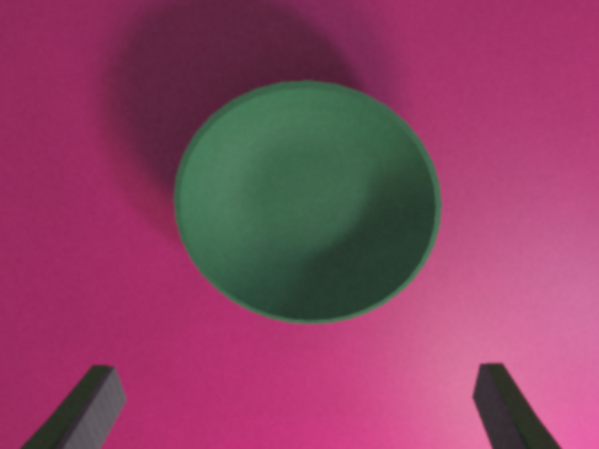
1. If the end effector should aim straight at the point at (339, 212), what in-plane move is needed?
right 1.5 cm, then up 0.3 cm
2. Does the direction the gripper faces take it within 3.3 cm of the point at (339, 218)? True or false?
true
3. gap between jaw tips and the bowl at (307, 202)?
12.5 cm
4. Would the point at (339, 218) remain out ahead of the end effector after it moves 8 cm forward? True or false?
true
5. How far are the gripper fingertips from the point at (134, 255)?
17.2 cm
